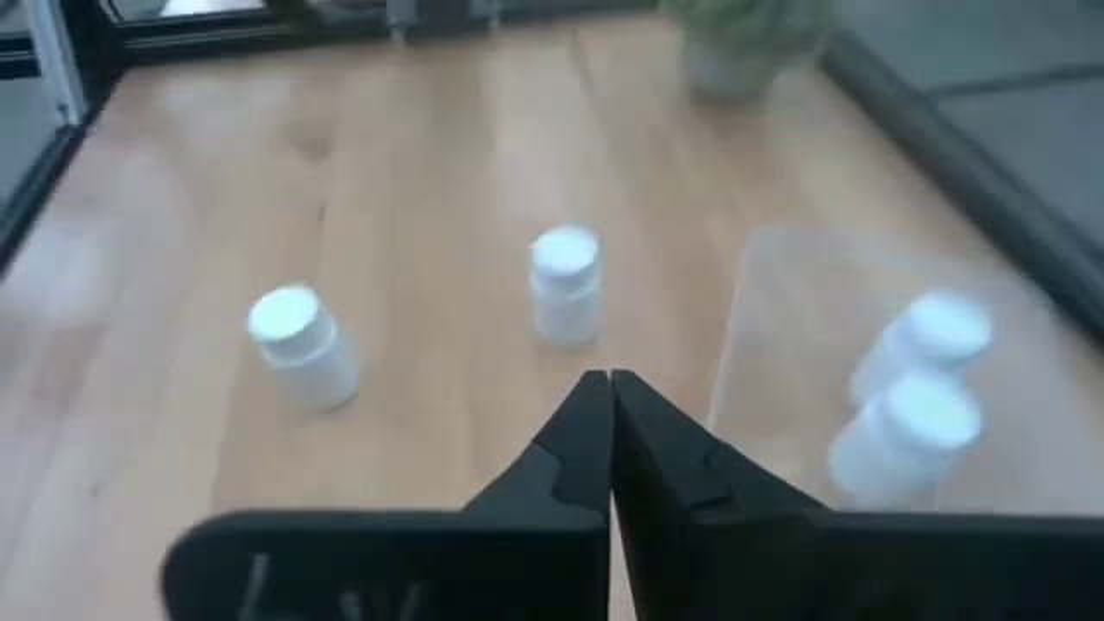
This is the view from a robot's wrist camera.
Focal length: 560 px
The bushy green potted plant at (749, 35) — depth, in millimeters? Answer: roughly 443 mm
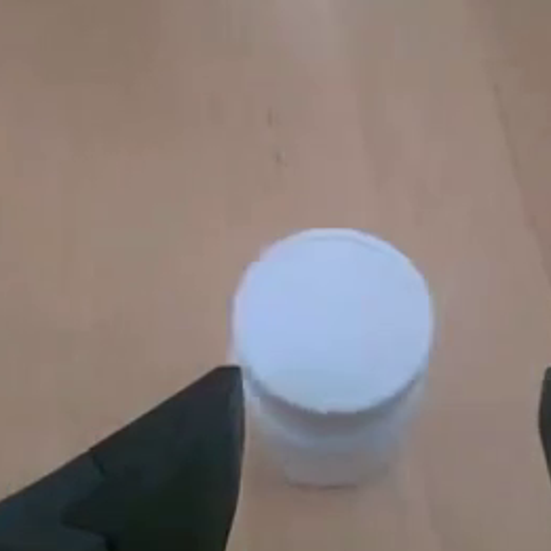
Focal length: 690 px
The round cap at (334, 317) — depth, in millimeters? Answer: roughly 120 mm
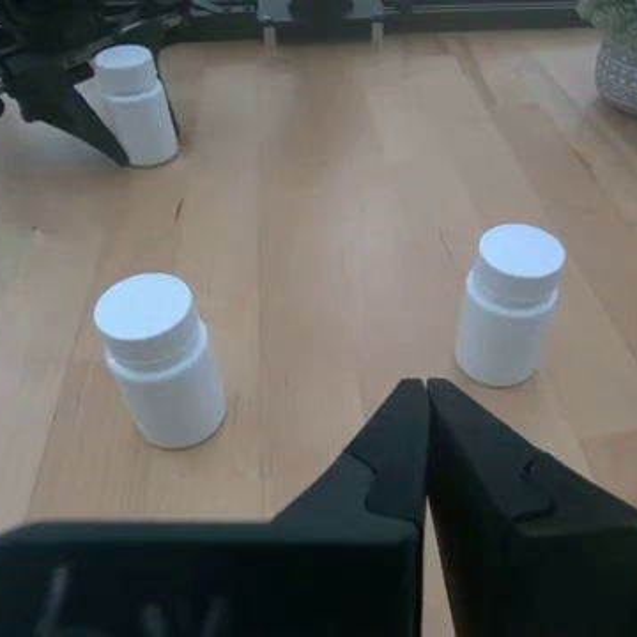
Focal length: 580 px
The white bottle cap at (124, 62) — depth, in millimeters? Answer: roughly 361 mm
